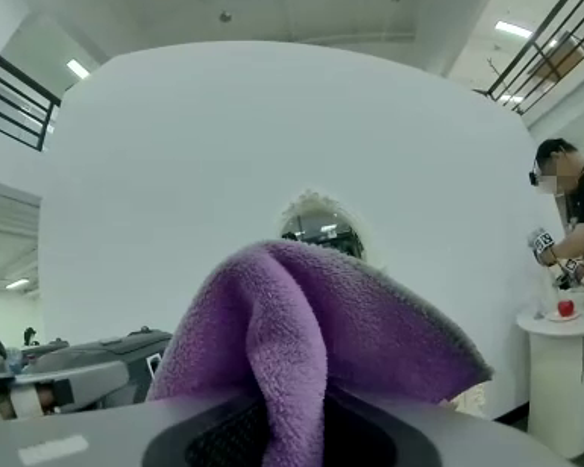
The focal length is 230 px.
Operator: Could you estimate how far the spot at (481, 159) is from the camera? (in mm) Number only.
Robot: 1204
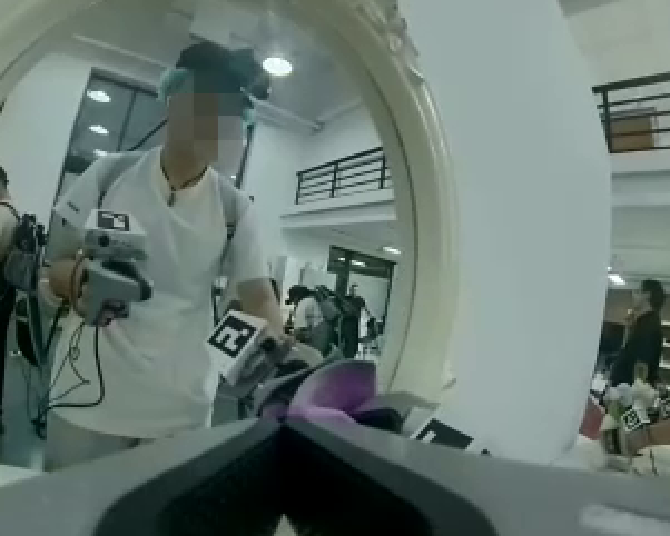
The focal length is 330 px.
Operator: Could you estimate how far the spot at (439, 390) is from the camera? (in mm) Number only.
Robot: 409
